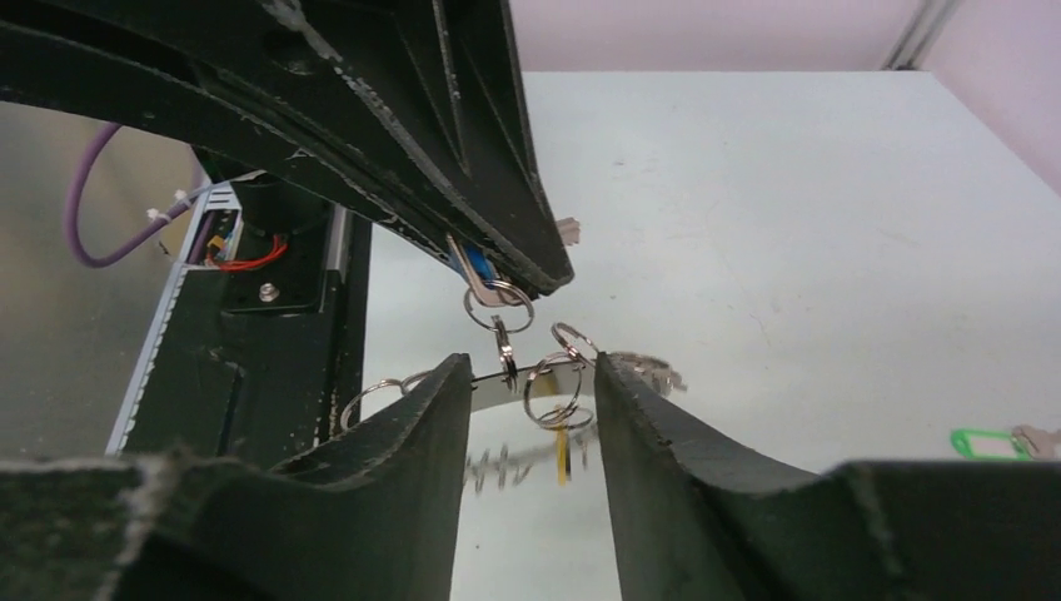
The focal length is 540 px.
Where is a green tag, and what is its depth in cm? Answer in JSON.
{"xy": [977, 443], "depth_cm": 37.9}
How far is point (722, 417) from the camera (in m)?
0.380
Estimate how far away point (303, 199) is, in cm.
42.0
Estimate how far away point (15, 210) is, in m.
0.452
